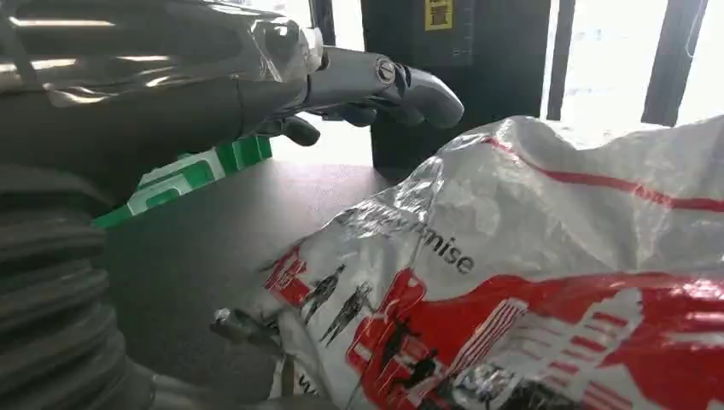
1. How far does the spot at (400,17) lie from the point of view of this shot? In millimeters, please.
301 millimeters
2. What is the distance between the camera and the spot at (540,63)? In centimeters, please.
26.5 centimeters
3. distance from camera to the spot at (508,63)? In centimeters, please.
27.5 centimeters
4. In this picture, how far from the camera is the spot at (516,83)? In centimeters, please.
27.8 centimeters
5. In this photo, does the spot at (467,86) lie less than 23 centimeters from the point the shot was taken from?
no
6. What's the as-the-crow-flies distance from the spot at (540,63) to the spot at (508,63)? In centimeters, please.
2.3 centimeters
